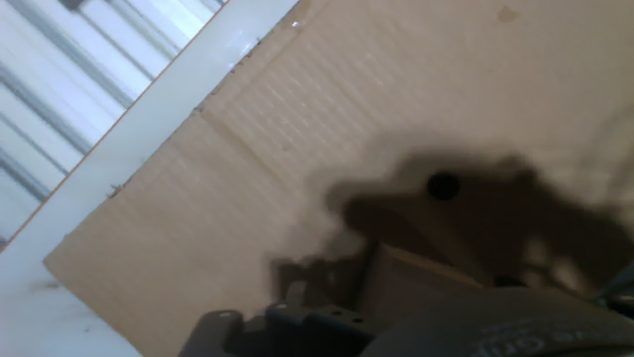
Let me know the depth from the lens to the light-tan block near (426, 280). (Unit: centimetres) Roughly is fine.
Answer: 26
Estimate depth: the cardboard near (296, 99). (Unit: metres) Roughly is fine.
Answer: 0.30
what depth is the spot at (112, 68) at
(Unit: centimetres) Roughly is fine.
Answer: 31
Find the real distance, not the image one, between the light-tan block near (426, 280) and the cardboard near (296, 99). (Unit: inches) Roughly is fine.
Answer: 6
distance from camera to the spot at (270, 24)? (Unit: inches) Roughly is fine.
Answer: 12
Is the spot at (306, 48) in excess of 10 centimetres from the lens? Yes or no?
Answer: Yes.
